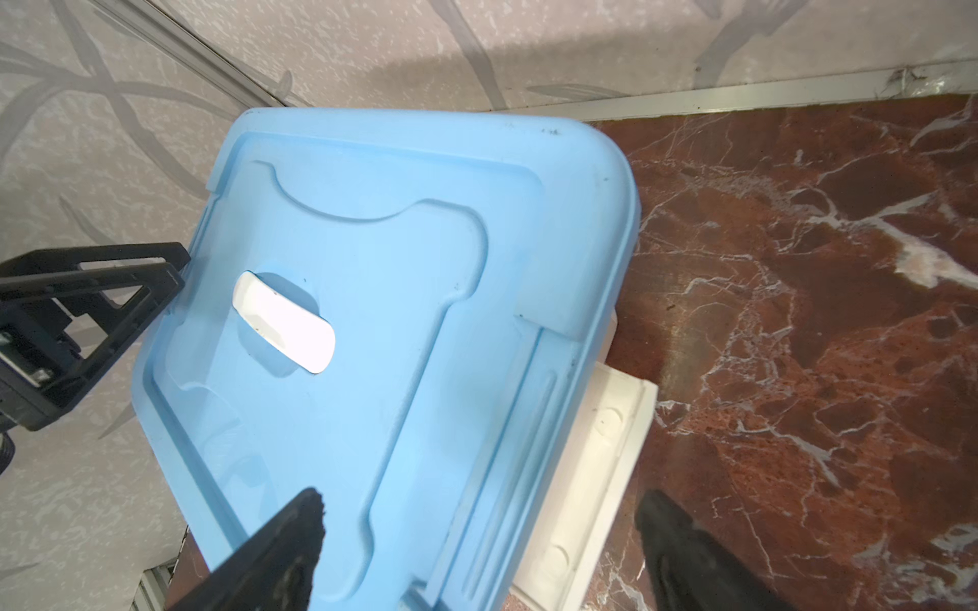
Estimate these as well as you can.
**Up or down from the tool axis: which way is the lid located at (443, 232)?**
Up.

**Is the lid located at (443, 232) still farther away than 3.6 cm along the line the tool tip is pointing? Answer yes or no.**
Yes.

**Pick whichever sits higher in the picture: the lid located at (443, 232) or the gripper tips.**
The lid located at (443, 232).

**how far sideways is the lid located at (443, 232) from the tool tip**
Left by 1.2 cm.

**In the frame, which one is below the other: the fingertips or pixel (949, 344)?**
The fingertips.

